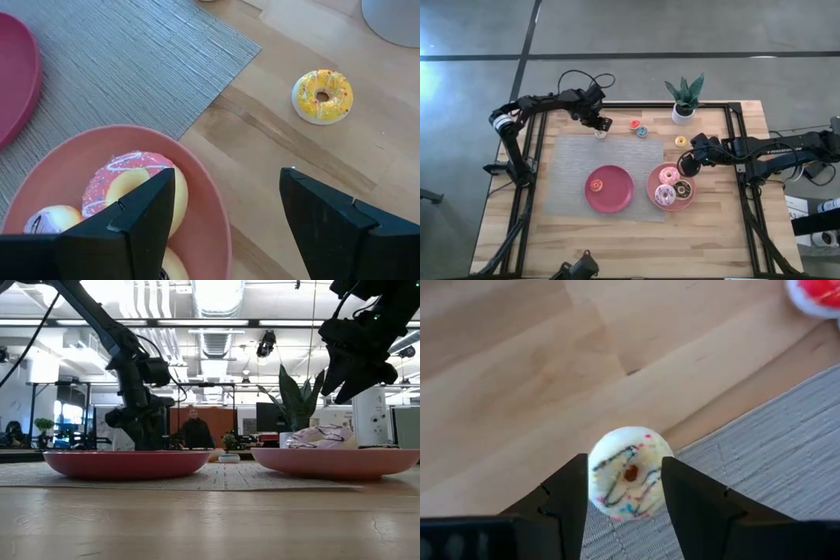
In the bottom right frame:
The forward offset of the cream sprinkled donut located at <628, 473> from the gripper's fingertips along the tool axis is 1.1 cm.
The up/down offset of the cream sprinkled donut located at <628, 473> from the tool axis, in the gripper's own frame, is 1.0 cm down.
